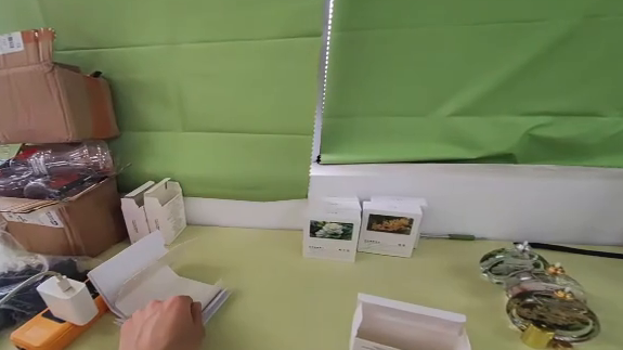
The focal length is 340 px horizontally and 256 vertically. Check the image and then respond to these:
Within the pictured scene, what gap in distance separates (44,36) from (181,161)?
32.1cm

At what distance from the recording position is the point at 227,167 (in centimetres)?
58.1

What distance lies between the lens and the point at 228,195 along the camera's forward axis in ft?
1.97

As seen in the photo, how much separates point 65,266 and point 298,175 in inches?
15.76

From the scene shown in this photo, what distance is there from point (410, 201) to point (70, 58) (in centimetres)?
66.4

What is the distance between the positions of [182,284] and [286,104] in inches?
14.91

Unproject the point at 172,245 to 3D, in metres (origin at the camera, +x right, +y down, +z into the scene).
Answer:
(-0.235, 0.160, 0.542)

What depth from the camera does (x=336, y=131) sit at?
641mm

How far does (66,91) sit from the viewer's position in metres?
0.44

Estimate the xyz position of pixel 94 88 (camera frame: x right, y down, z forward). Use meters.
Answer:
(-0.358, -0.193, 0.502)

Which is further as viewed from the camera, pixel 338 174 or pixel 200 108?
pixel 338 174

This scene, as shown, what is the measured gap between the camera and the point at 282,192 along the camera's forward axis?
58.4 centimetres

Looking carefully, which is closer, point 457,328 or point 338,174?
point 457,328

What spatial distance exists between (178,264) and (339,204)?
0.28m

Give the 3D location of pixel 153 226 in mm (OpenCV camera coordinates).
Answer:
(-261, 115, 524)

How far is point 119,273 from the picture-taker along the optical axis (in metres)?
0.40

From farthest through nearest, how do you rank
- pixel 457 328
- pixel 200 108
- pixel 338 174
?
pixel 338 174, pixel 200 108, pixel 457 328

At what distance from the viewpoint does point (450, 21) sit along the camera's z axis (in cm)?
61.0

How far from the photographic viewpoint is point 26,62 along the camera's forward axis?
1.367 ft

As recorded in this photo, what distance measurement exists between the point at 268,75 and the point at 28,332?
540 millimetres

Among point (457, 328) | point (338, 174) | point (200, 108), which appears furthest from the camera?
point (338, 174)

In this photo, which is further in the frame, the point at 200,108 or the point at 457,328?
the point at 200,108

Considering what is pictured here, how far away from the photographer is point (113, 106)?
552 millimetres
